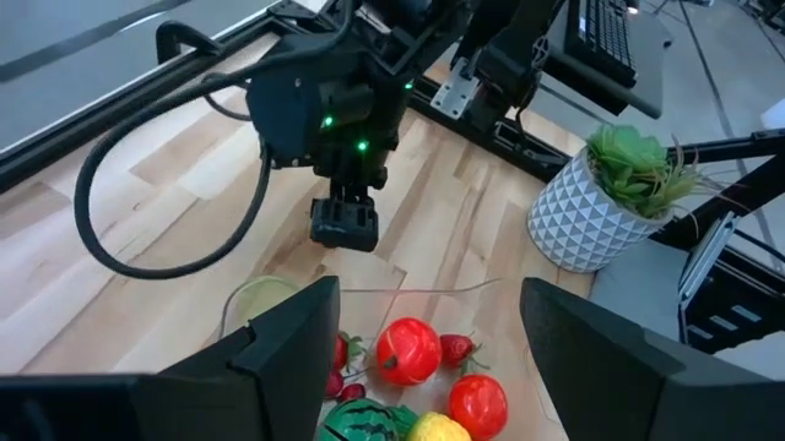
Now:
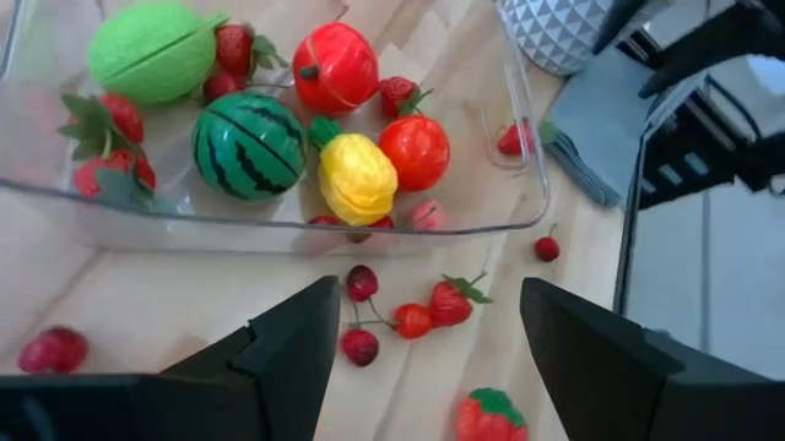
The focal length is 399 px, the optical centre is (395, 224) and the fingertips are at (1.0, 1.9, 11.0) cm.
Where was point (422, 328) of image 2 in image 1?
out of view
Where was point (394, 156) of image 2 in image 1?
[463, 417]
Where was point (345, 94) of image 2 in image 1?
[418, 376]
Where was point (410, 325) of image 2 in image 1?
out of view
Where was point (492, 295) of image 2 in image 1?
out of view
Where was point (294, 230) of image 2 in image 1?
out of view
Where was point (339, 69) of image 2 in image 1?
[412, 359]
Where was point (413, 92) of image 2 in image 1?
[470, 350]
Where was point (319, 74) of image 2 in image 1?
[397, 362]
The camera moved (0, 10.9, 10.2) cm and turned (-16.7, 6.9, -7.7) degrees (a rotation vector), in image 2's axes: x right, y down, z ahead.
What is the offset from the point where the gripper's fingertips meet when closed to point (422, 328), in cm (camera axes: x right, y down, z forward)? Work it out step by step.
Match in image 1: out of view, so can't triangulate
Depth by eye ≈ 26.2 cm
Right of the camera = (x - centre x) * depth / focal length = (422 - 395) * 26.2 / 399 = 1.8 cm
Down from the camera = (y - centre y) * depth / focal length = (328 - 224) * 26.2 / 399 = 6.8 cm
From the fingertips = (right, down, depth) - fingertips = (1.8, 6.8, 26.2) - (1.0, 1.9, 11.0) = (0.8, 4.9, 15.2) cm
Would closing now pinch that exact spot? no
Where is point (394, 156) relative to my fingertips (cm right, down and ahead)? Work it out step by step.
Match in image 1: (463, 417)
Lens distortion: small
Without the rotation = (463, 417) rotated by (16.7, -6.9, 7.7) degrees = (394, 290)
Shift in y = 290 - 156 = 134 px
Pixels from centre = 290 - 224 = 66 px
Depth = (focal length * move down - pixels from centre * move ahead) / shift = (399 * 10.9 - 66 * 10.2) / 134 = (4349.1 - 673.2) / 134 = 3675.9 / 134 = 27.4 cm
Right of the camera = (x - centre x) * depth / focal length = (394 - 395) * 27.4 / 399 = -0.1 cm
Down from the camera = (y - centre y) * depth / focal length = (156 - 224) * 27.4 / 399 = -4.7 cm
From the fingertips = (right, down, depth) - fingertips = (-0.1, -4.7, 27.4) - (1.0, 1.9, 11.0) = (-1.1, -6.6, 16.4) cm
Would closing now pinch that exact spot? no
